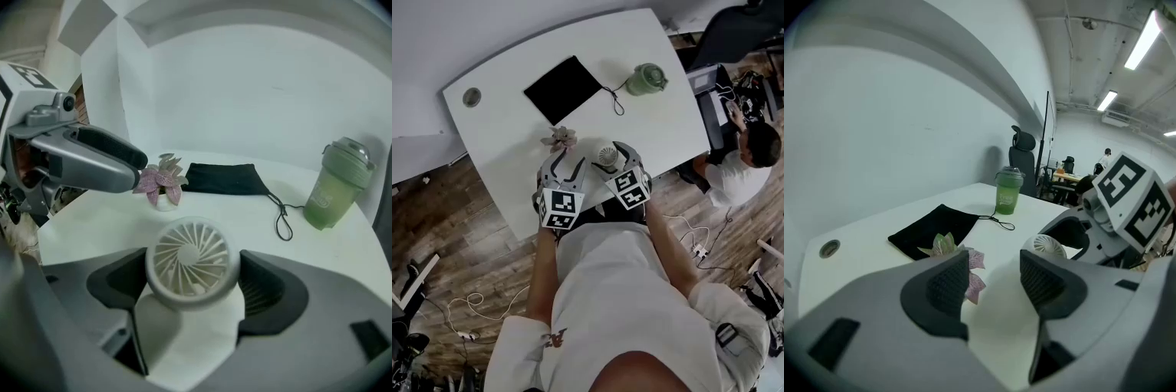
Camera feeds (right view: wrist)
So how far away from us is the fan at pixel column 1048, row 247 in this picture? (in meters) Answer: 0.153 m
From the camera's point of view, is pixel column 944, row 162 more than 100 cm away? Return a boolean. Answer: false
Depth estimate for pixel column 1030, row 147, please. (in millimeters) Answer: 870 mm
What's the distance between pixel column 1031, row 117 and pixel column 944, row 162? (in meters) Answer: 1.460 m
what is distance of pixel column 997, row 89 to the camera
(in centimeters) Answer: 71.8 cm
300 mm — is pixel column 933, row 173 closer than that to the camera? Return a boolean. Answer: false
